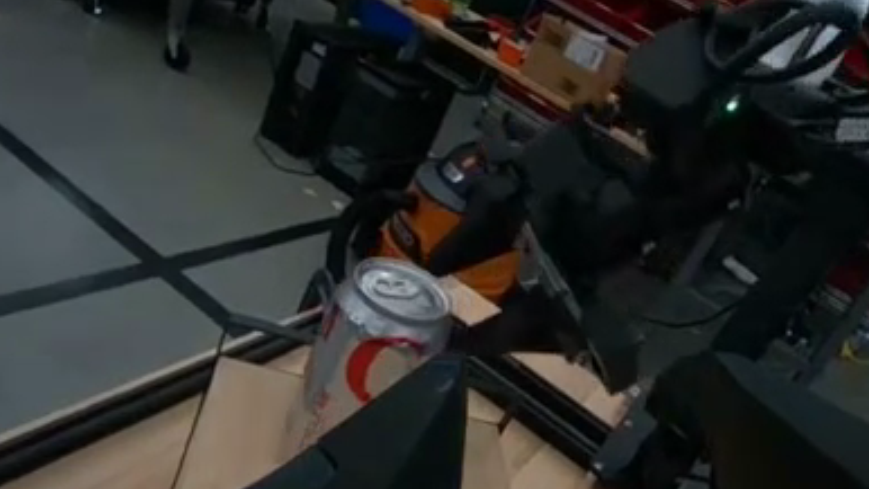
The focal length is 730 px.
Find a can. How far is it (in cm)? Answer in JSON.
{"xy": [388, 312], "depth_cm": 36.6}
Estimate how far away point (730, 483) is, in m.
0.096
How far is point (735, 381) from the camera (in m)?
0.094
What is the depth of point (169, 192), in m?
2.451
